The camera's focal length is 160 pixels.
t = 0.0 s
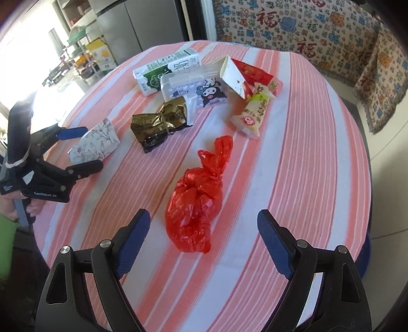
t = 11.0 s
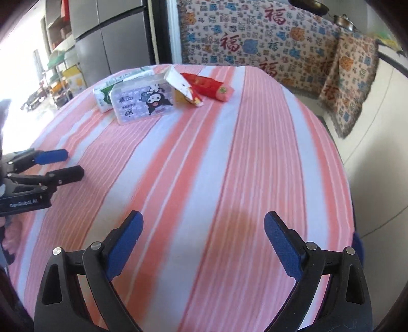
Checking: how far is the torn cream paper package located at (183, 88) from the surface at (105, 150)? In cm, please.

Roughly 13.1 cm in a straight line.

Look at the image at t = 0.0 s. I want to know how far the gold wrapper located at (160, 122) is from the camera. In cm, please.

The depth is 17.2 cm.

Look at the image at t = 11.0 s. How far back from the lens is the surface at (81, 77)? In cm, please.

Roughly 103.6 cm from the viewpoint.

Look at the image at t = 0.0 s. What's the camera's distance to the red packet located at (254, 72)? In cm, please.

It's 20.9 cm away.

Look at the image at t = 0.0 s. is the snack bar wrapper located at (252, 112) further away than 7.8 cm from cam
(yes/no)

yes

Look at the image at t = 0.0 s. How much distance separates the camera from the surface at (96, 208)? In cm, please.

Looks like 16.8 cm.

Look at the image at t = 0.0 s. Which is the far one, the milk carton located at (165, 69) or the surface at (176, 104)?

Probably the milk carton located at (165, 69).

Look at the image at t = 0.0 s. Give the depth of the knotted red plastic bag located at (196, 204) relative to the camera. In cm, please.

Close to 12.8 cm.

